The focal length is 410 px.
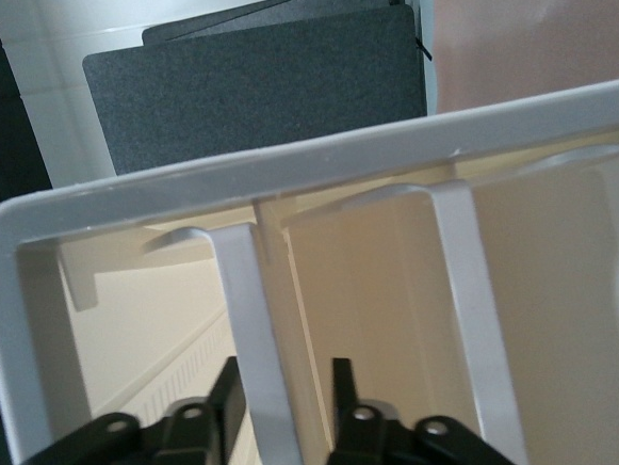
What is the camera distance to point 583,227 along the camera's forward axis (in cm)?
15.2

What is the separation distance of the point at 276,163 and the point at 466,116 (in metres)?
0.06

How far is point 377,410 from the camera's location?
118 millimetres

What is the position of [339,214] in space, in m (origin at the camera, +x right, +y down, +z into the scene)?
(0.011, -0.007, 0.156)

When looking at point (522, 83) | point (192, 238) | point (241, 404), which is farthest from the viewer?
point (522, 83)

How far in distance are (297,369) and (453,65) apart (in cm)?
43.9

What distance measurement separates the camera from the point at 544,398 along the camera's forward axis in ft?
0.52

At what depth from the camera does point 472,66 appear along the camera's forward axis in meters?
0.42

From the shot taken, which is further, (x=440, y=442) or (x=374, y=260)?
(x=374, y=260)

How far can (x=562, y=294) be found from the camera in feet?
0.51

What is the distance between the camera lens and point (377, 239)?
155mm

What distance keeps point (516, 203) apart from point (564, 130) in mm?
33

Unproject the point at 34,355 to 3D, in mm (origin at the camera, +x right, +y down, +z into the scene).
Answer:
(-77, 35, 115)

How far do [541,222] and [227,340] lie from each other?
0.808ft

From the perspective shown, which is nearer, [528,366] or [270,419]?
[270,419]

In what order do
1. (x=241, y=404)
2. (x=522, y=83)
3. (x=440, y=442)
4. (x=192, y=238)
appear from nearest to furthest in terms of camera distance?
(x=440, y=442) → (x=192, y=238) → (x=241, y=404) → (x=522, y=83)

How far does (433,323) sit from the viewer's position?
14.6 cm

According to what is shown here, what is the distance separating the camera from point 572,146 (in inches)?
5.26

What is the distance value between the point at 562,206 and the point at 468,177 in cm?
4.3

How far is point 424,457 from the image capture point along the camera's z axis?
0.342 ft

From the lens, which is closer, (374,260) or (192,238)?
(192,238)

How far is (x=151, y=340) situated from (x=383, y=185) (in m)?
0.14

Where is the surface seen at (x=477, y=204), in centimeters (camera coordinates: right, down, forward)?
(5.8, -1.0, 14.1)
